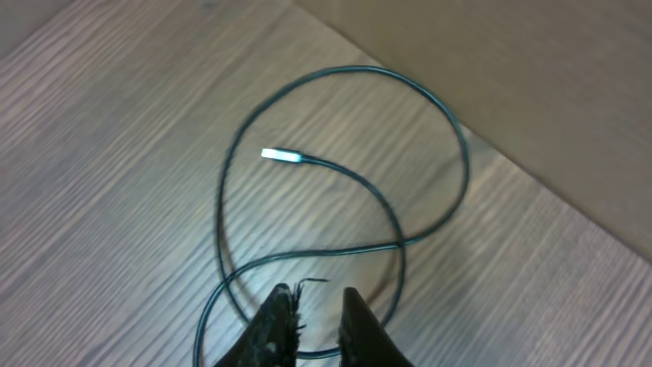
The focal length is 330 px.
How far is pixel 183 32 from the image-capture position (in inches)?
12.29

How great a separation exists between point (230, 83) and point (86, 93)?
13.2cm

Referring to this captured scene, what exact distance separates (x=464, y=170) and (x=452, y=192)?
2.2 cm

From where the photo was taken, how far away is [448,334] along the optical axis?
25.4 cm

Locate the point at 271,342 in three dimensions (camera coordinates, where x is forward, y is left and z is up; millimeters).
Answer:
(63, 10, -31)

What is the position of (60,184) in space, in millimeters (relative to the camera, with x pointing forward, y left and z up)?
(280, 225, -2)

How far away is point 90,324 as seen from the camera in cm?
25.6

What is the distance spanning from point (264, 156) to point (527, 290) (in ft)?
0.79

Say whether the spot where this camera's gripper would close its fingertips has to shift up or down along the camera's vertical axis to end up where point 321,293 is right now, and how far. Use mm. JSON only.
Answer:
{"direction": "down", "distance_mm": 53}

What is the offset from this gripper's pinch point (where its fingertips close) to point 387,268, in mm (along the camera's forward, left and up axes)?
(170, -52, -35)

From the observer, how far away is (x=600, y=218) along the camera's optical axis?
271mm

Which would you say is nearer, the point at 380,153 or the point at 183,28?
the point at 380,153

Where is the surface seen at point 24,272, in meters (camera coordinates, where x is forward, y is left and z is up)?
(0.264, 0.240, -0.073)

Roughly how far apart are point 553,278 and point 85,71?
17.56 inches

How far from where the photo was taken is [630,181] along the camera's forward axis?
0.742 ft

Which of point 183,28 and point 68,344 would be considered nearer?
point 68,344

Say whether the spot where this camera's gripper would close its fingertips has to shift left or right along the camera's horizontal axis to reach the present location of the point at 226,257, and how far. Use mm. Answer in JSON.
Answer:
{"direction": "left", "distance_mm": 78}

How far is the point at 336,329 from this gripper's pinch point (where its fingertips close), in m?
0.18

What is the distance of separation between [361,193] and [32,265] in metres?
0.27

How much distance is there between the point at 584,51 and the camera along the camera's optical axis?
6.99 inches

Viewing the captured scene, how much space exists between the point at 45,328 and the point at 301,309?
7.86 inches

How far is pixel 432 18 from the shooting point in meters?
0.23

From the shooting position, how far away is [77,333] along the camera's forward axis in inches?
10.02

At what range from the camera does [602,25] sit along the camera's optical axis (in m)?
0.16

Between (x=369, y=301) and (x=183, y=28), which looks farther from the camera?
(x=183, y=28)
